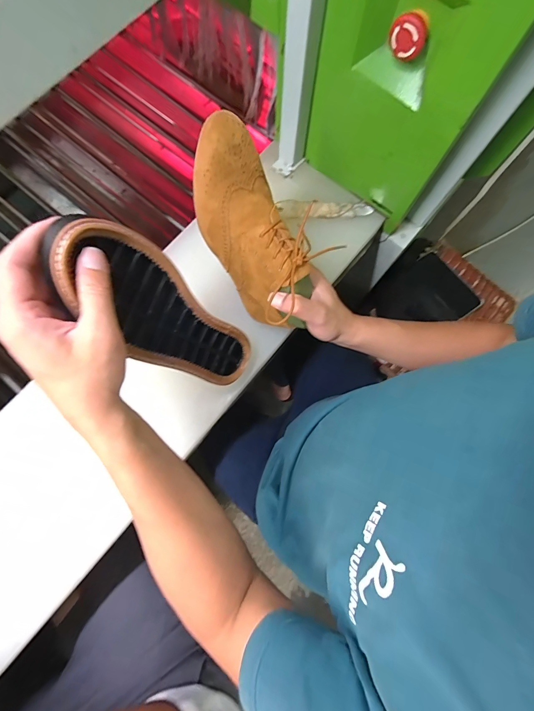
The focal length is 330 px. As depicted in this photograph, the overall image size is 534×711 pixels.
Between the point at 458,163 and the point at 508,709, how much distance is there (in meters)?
0.56

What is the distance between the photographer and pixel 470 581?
18.7 cm

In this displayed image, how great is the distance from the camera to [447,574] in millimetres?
197

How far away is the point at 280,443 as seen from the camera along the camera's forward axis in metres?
0.54

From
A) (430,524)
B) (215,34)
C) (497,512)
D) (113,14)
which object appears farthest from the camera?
(215,34)

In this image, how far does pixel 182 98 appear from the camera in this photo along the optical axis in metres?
0.74

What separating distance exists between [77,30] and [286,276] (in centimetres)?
27.4

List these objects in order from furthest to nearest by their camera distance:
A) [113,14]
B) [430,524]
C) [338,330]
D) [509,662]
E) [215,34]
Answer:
[215,34] > [338,330] > [113,14] > [430,524] > [509,662]

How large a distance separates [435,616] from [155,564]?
0.23 meters

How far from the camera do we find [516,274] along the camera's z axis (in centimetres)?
205.0

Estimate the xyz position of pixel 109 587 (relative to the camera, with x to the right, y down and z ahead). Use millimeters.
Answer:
(-316, 464, 658)

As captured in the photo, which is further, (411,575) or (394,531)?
(394,531)

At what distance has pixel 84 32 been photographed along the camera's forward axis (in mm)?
279

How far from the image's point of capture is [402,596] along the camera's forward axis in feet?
0.69

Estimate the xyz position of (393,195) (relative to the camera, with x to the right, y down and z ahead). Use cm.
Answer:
(19.3, -24.5, 50.3)

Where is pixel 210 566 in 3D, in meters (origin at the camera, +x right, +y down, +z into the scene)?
(-0.050, 0.186, 0.290)

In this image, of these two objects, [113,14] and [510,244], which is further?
[510,244]

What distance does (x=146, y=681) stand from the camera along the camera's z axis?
49.6 cm

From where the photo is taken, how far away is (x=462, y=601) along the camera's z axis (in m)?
0.18

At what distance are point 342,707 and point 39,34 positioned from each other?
1.735 feet

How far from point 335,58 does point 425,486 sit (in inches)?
18.69

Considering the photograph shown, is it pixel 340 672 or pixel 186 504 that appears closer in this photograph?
pixel 340 672

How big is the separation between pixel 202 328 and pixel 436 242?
683 millimetres
